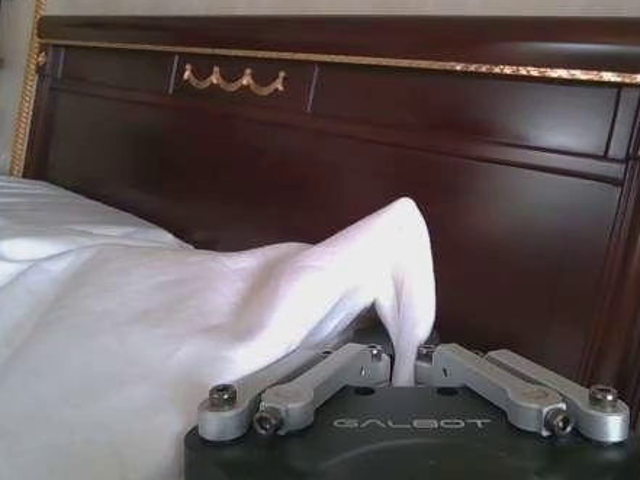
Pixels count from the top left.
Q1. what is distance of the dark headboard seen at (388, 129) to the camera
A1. approximately 40.0 in

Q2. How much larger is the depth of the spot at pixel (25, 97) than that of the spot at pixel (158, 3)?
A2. approximately 19.6 in

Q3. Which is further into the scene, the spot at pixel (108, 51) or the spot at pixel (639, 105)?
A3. the spot at pixel (108, 51)

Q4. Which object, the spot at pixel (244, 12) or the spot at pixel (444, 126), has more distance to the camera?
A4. the spot at pixel (244, 12)

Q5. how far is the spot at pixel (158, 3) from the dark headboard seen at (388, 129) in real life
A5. approximately 36.3 in

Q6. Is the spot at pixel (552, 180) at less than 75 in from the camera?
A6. yes

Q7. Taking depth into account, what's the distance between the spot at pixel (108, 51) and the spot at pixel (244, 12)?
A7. approximately 20.7 in

